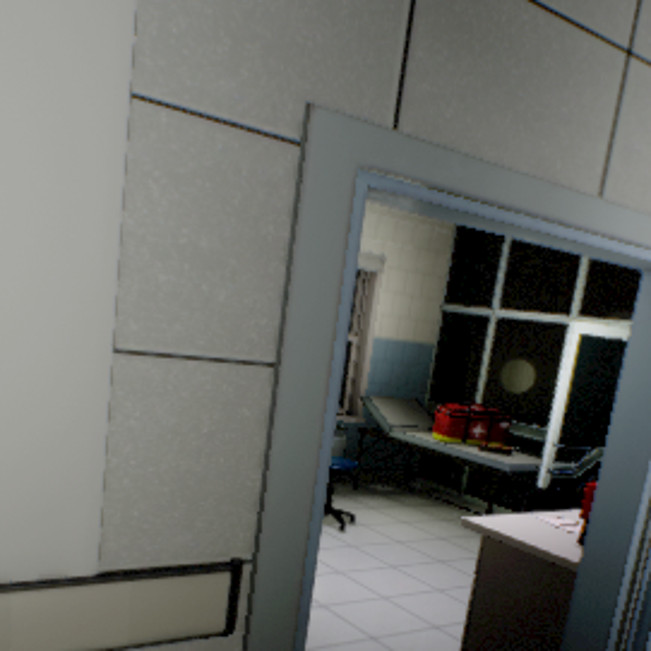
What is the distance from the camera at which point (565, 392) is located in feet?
20.9

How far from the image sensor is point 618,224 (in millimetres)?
2488

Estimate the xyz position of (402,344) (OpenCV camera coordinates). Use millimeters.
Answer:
(843, 292, 8687)

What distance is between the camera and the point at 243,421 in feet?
5.90

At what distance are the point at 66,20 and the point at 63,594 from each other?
42.5 inches

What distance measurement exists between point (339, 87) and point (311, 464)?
864mm

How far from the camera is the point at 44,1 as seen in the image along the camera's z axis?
1.49 meters

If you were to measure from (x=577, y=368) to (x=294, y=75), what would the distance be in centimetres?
519

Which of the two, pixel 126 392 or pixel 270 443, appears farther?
pixel 270 443

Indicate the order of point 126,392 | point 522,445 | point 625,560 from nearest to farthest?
point 126,392, point 625,560, point 522,445

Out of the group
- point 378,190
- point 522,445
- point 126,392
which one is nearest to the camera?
point 126,392

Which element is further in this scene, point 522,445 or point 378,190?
point 522,445

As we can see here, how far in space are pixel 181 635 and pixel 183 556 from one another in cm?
19

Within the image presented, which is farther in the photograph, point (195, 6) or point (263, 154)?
point (263, 154)

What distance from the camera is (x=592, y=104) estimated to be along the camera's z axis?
240cm

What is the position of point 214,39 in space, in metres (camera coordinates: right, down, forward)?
(-0.22, -0.54, 1.71)

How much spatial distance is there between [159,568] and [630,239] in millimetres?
1769

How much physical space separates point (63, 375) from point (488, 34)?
1.37m

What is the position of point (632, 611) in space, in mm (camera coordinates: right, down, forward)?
(1196, 1115, 2829)

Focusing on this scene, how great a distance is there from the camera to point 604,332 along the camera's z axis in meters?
6.54

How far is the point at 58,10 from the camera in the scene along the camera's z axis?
150 centimetres

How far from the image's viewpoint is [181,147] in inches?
66.0

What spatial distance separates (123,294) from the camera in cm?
162
